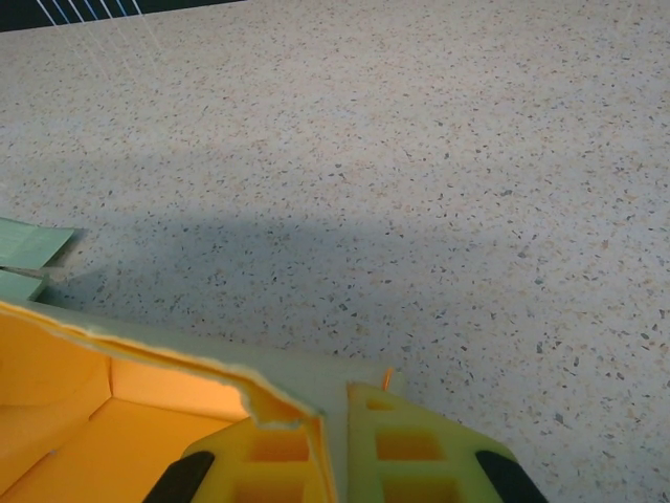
* **distance from camera to the spot at (172, 27):** 43 cm
* **larger camera distance the spot at (206, 129) or the spot at (42, 79):** The spot at (42, 79)
* **camera-to-spot at (479, 143) distance:** 27 cm
